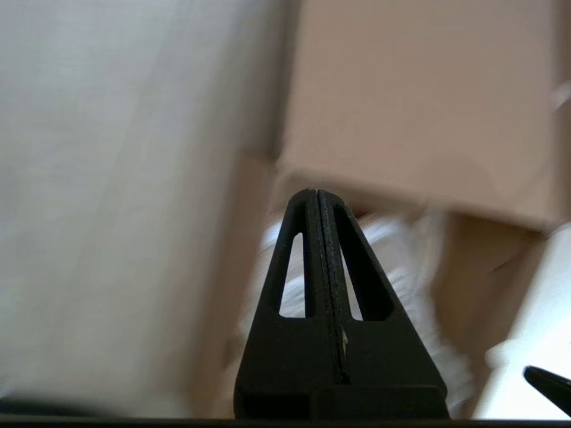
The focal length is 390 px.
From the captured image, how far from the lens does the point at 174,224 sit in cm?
39.5

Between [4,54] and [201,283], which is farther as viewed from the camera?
[201,283]

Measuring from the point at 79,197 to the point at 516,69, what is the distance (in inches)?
16.56

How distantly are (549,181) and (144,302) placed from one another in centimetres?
42.9

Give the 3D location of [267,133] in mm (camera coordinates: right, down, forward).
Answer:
(-18, -81, 390)

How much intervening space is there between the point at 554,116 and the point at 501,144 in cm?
7.9

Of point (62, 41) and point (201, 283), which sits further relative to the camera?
point (201, 283)

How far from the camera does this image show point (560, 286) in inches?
23.45

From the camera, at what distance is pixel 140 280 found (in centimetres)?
40.3

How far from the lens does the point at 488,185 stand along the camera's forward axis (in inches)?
13.78

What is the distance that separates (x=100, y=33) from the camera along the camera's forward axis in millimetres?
321

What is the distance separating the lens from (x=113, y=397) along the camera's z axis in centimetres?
43.2

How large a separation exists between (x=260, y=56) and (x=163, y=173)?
146mm

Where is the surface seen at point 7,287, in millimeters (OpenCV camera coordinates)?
(-270, 71, 367)

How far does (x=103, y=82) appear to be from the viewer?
1.105ft

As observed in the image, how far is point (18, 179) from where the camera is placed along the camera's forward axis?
1.125 feet
